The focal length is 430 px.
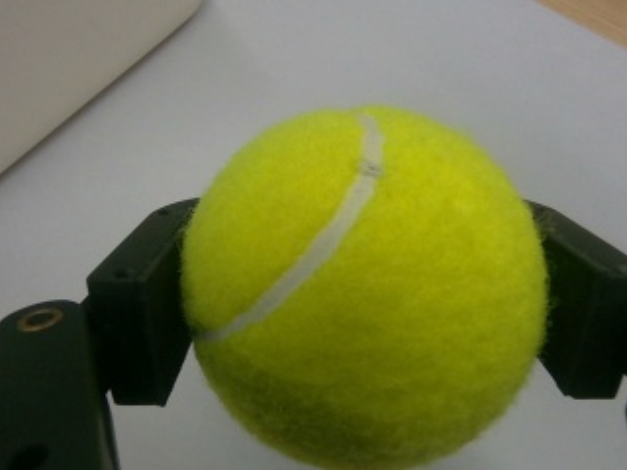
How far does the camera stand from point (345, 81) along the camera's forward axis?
263mm

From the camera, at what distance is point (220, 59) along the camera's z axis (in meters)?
0.28

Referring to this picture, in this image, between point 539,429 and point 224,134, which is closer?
point 539,429

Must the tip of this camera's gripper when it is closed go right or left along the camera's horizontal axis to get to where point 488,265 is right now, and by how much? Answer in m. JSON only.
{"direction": "right", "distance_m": 0.017}

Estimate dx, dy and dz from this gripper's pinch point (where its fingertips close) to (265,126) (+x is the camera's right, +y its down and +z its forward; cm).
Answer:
(-3.9, -7.2, 14.4)

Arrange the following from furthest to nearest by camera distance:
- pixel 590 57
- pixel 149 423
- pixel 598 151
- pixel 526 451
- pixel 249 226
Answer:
pixel 590 57 → pixel 598 151 → pixel 149 423 → pixel 526 451 → pixel 249 226

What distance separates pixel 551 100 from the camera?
24.3 centimetres

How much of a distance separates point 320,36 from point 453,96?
0.10m

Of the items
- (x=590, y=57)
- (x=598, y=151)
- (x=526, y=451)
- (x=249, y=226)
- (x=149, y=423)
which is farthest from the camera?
(x=590, y=57)

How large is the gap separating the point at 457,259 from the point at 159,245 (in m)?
0.05

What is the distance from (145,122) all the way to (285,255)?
0.24 m

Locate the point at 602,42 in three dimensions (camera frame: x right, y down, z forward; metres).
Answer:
(0.176, -0.118, 0.255)

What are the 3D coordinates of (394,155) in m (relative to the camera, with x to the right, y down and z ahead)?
(0.013, -0.013, 0.069)

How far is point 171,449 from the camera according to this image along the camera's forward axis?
19.7 cm

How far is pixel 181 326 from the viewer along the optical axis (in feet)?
0.28

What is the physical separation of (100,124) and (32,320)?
0.23m

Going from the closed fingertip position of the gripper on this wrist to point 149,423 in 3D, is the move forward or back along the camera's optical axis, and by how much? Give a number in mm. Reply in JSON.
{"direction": "forward", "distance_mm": 89}

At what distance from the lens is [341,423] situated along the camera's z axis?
2.56 inches

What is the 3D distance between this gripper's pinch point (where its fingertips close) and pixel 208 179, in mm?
157

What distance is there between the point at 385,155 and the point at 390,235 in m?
0.01

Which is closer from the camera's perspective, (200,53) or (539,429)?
(539,429)

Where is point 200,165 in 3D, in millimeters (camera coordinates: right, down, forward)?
(-66, -41, 251)

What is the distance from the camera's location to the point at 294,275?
6.4 centimetres

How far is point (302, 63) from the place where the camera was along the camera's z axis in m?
0.27

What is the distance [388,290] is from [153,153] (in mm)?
230

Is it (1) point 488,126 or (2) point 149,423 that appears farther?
(1) point 488,126

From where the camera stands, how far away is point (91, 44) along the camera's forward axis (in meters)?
0.24
